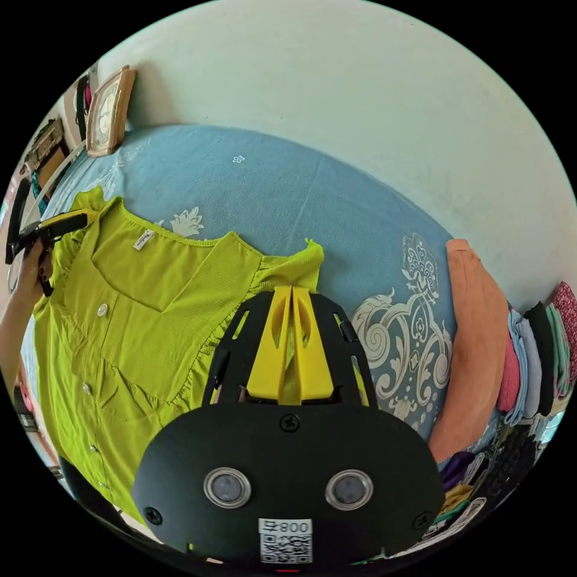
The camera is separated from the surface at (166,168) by 0.24 m.
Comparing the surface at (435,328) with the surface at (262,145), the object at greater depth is the surface at (262,145).
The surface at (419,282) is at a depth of 0.26 m.
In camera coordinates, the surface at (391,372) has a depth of 0.20 m.
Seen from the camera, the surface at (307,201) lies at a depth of 0.26 m.
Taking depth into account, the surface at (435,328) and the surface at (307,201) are 0.33 m apart.
